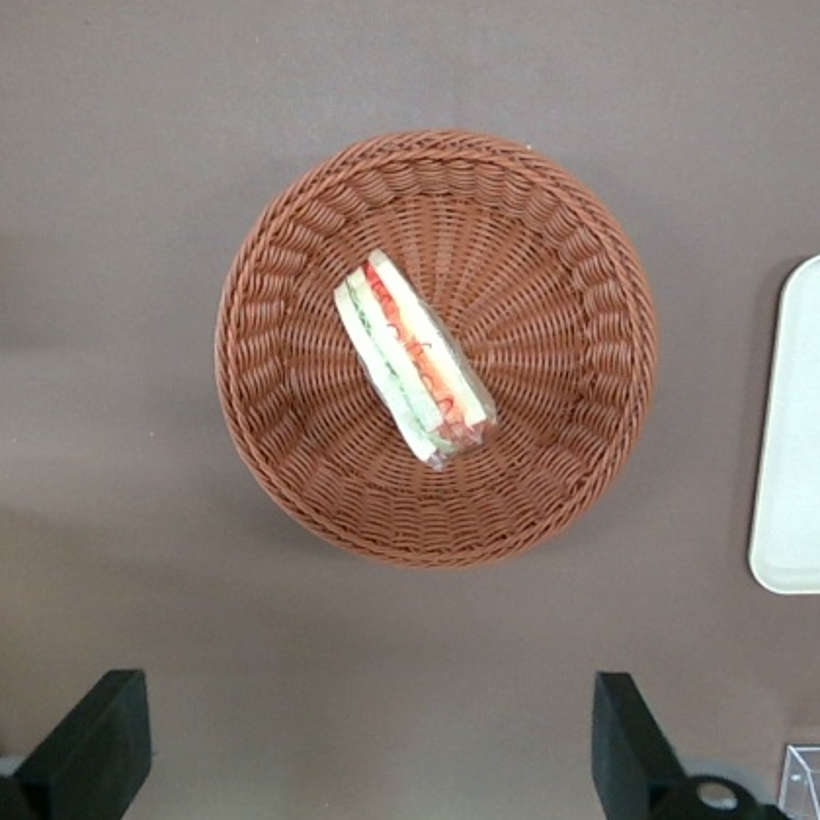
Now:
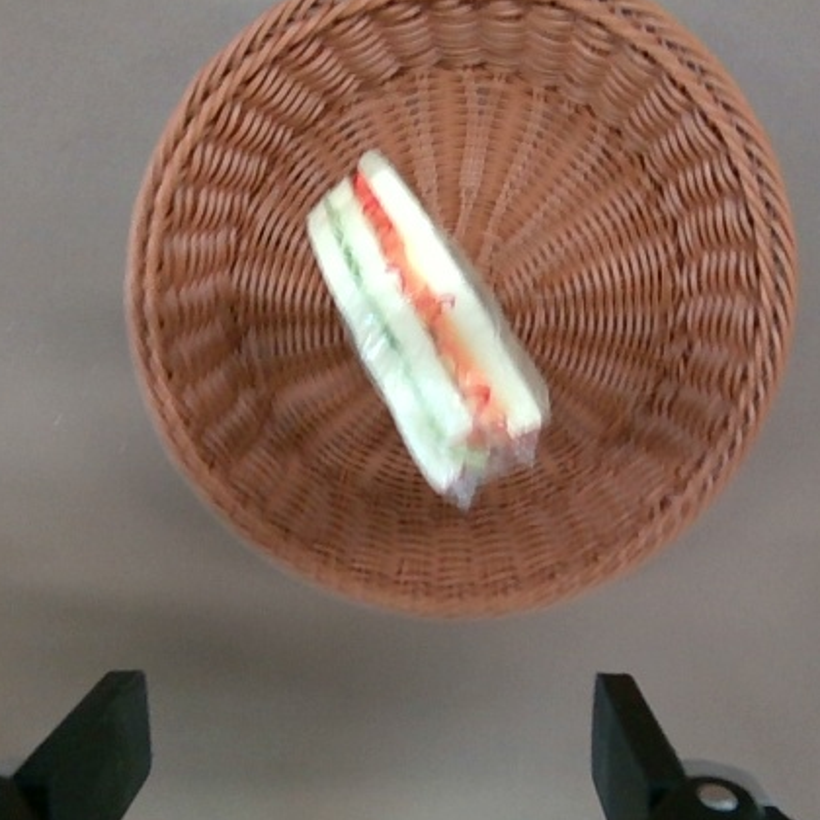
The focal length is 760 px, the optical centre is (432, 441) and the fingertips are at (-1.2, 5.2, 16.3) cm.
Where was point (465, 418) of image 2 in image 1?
[438, 417]
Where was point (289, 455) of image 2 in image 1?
[319, 455]
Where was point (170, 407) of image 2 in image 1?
[241, 418]
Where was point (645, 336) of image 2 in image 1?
[564, 370]
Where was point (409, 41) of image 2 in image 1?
[401, 181]
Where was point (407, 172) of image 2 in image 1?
[400, 262]
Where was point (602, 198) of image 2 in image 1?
[530, 278]
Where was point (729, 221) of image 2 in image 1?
[612, 293]
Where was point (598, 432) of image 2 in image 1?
[535, 439]
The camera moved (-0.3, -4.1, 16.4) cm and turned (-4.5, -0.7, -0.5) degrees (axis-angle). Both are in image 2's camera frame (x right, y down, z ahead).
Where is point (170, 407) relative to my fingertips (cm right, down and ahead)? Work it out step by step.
Match in image 1: (241, 418)
Lens distortion: small
Without the rotation = (241, 418) rotated by (4.5, 0.7, 0.5) degrees = (250, 357)
Disparity in x = 250 - 170 = 80 px
Pixels from centre = 250 - 432 = -182 px
Depth = (focal length * move right - pixels from centre * move ahead) / disparity = (760 * (-0.3) - (-182) * 16.4) / 80 = (-228 - (-2984.8)) / 80 = 2756.8 / 80 = 34.5 cm
Right of the camera = (x - centre x) * depth / focal length = (170 - 432) * 34.5 / 760 = -11.9 cm
Down from the camera = (y - centre y) * depth / focal length = (407 - 441) * 34.5 / 760 = -1.5 cm
Offset = (right, down, depth) - fingertips = (-11.9, -1.5, 34.5) - (-1.2, 5.2, 16.3) = (-10.7, -6.7, 18.2) cm
Between the fingers? no
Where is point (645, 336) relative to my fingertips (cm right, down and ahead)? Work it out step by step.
Match in image 1: (564, 370)
Lens distortion: small
Without the rotation = (564, 370) rotated by (4.5, 0.7, 0.5) degrees = (576, 310)
Disparity in x = 576 - 645 = -69 px
Pixels from centre = 576 - 432 = 144 px
Depth = (focal length * move right - pixels from centre * move ahead) / disparity = (760 * (-0.3) - 144 * 16.4) / (-69) = (-228 - 2361.6) / (-69) = -2589.6 / (-69) = 37.5 cm
Right of the camera = (x - centre x) * depth / focal length = (645 - 432) * 37.5 / 760 = 10.5 cm
Down from the camera = (y - centre y) * depth / focal length = (336 - 441) * 37.5 / 760 = -5.2 cm
Offset = (right, down, depth) - fingertips = (10.5, -5.2, 37.5) - (-1.2, 5.2, 16.3) = (11.7, -10.4, 21.2) cm
Between the fingers? no
